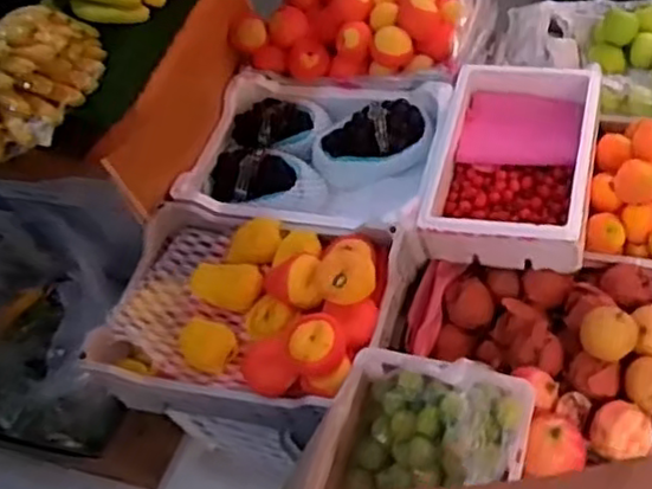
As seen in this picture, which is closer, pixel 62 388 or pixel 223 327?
pixel 223 327

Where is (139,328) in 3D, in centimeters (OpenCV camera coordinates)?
(-34.7, 15.4, 158.7)

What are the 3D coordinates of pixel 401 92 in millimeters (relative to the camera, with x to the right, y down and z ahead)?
(170, -341, 1733)

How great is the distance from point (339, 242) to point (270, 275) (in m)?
0.148

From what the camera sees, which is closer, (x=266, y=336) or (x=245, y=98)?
(x=266, y=336)

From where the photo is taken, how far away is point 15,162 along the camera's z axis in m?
1.312

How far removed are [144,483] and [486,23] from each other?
1342 millimetres

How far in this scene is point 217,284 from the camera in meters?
1.561

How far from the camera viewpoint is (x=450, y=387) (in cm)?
122.5

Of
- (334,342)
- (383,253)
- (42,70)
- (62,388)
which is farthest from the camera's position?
(62,388)

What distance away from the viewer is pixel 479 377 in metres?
1.204

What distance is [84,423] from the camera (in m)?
1.803

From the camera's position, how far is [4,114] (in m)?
1.239

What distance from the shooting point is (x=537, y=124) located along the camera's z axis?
159.7cm

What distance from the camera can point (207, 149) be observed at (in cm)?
179.3

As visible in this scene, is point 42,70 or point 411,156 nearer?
point 42,70

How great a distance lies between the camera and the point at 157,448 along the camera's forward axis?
1.894m

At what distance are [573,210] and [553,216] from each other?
72 millimetres

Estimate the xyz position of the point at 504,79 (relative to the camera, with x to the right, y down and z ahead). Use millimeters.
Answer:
(385, -353, 1624)

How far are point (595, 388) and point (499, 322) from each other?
0.239m

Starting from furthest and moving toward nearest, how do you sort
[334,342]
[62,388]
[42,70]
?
[62,388]
[334,342]
[42,70]

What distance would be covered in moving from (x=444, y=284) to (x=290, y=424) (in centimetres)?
38.9

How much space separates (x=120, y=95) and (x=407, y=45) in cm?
68.1
